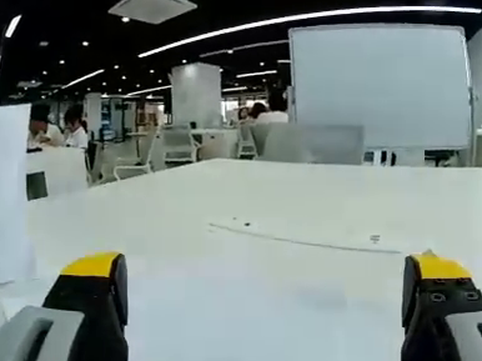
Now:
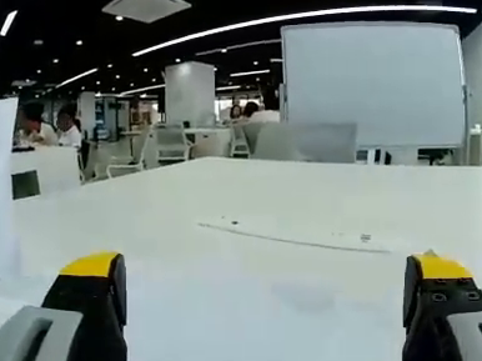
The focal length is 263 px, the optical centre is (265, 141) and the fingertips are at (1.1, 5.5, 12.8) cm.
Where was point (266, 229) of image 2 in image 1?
[277, 230]
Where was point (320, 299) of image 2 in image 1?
[325, 300]
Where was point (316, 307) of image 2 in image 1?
[321, 308]
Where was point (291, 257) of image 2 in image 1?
[302, 258]
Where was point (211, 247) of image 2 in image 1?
[218, 248]
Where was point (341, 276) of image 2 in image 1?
[351, 276]
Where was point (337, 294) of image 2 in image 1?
[343, 294]
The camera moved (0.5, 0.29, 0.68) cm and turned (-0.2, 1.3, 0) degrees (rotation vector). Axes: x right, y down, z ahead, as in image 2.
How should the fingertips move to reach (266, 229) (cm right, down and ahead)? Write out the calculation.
Same point in image 1: (277, 230)
Lens distortion: small
With the camera's turn undone = (277, 230) rotated by (0.2, -1.3, 0) degrees = (271, 229)
Disparity in x = 271 - 266 = 5 px, too small to triangulate
Depth by eye: about 37.9 cm
Right of the camera: about 0.2 cm
Down from the camera: about 13.1 cm
From the fingertips = (right, down, depth) - fingertips = (0.2, 13.1, 37.9) - (1.1, 5.5, 12.8) = (-0.9, 7.6, 25.1) cm
Between the fingers? no
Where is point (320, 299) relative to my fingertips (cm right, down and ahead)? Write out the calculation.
Same point in image 1: (325, 300)
Lens distortion: too large to triangulate
Depth by eye: about 20.7 cm
Right of the camera: about 5.1 cm
Down from the camera: about 14.6 cm
From the fingertips = (right, down, depth) - fingertips = (5.1, 14.6, 20.7) - (1.1, 5.5, 12.8) = (4.0, 9.1, 7.9) cm
Between the fingers? no
